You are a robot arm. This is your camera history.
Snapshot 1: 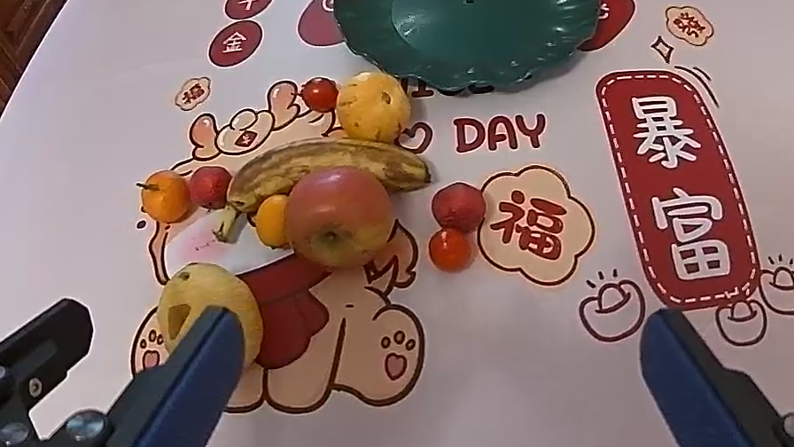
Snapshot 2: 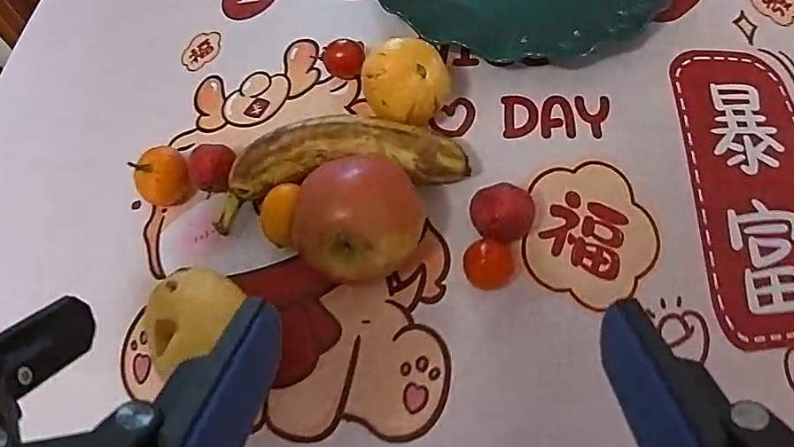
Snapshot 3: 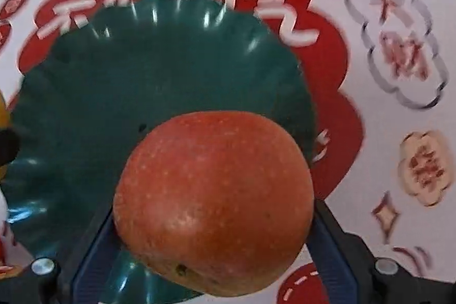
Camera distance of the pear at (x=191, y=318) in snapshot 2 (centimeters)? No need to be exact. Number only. 24
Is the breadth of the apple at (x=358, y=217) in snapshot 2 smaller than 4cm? no
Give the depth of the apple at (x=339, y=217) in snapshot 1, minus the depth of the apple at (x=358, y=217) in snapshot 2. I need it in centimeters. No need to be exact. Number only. 6
